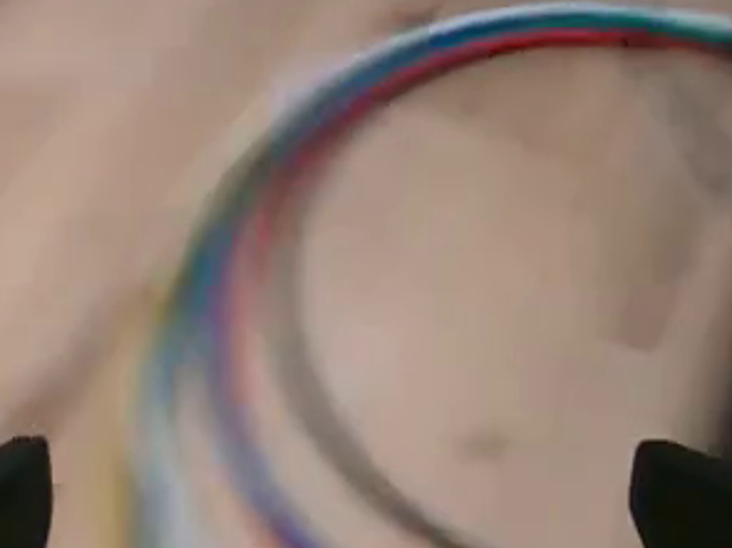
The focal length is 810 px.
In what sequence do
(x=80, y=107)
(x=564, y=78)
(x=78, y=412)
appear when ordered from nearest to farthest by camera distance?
(x=78, y=412), (x=80, y=107), (x=564, y=78)

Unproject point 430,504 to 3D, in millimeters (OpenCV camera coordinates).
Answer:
(21, 77, 266)

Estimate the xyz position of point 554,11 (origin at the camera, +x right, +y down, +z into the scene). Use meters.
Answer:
(0.077, -0.109, 0.356)

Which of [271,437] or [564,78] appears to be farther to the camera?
[564,78]

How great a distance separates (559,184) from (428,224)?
0.180 ft

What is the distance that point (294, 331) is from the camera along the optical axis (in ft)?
0.93

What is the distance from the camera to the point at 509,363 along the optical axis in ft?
0.95

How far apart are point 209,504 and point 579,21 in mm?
248

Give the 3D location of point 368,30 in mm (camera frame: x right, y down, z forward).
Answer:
(0, -99, 340)

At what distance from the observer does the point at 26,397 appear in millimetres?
262

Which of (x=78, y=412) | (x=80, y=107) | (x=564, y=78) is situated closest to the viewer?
(x=78, y=412)

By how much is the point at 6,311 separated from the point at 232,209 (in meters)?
0.09

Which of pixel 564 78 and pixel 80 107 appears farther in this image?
pixel 564 78

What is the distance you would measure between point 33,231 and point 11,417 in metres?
0.07

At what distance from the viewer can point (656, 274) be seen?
31.2 cm

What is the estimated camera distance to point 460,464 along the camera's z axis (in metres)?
0.27

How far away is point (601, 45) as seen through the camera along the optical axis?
0.35 m

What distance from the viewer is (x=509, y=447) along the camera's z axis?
10.92 inches

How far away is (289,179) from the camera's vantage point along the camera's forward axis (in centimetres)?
30.8

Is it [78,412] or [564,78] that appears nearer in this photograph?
[78,412]

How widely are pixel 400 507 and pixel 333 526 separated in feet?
0.08

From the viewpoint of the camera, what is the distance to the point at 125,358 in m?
0.27

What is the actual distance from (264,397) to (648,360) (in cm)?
13.8
